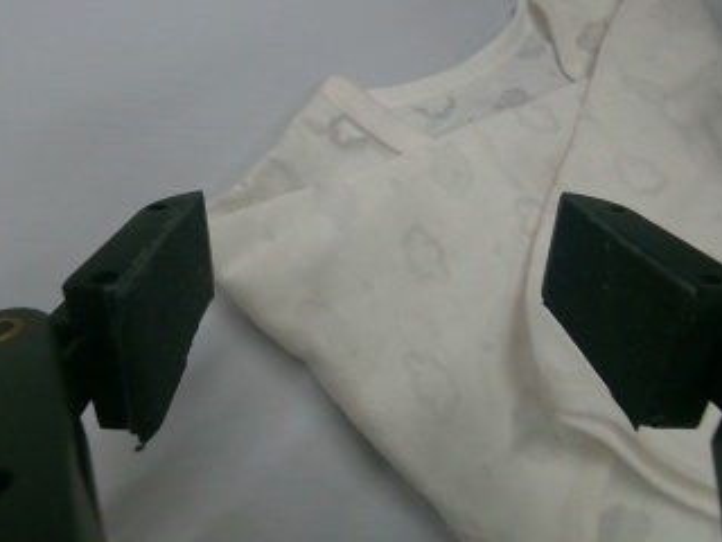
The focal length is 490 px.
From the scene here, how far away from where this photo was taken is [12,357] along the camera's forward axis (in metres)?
0.064

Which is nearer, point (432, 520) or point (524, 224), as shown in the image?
point (432, 520)

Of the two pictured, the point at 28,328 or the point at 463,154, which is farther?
the point at 463,154

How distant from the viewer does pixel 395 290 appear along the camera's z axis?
0.447ft

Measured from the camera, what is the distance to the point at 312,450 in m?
0.121

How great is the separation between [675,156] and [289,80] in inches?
5.62

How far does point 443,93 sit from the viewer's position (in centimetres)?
17.8

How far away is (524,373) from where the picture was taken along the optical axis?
5.31 inches

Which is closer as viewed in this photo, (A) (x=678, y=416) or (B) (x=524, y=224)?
(A) (x=678, y=416)

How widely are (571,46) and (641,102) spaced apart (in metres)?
0.039

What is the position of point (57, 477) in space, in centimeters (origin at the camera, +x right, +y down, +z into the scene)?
(-3.1, 2.1, 4.8)

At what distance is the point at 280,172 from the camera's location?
14.1 centimetres

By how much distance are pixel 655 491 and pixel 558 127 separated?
0.119m

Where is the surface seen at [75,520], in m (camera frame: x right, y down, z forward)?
(-0.027, 0.023, 0.044)

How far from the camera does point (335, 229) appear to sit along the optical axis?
5.46 inches

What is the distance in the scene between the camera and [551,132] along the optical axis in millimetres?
175

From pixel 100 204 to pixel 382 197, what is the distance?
0.264 ft

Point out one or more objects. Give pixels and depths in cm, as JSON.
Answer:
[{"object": "cream garment", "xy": [456, 294], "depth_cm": 14.1}]
